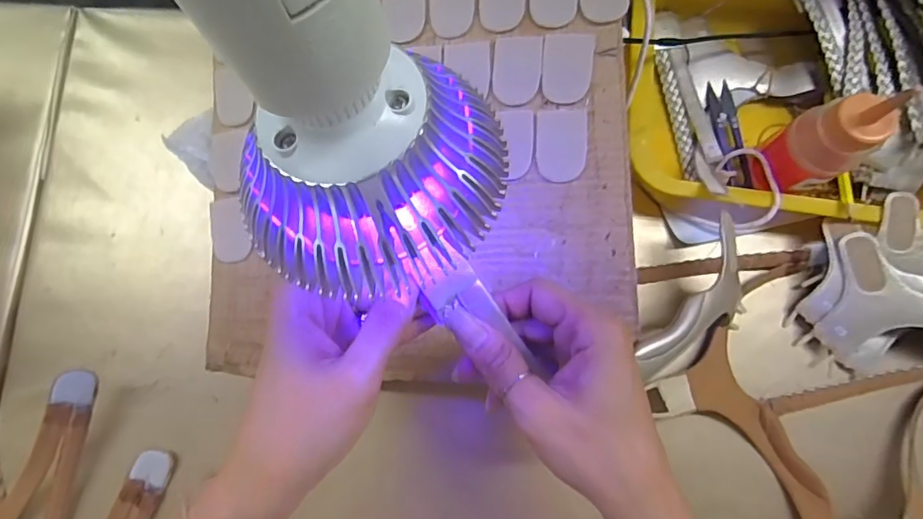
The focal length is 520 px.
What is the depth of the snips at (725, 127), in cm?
43.8
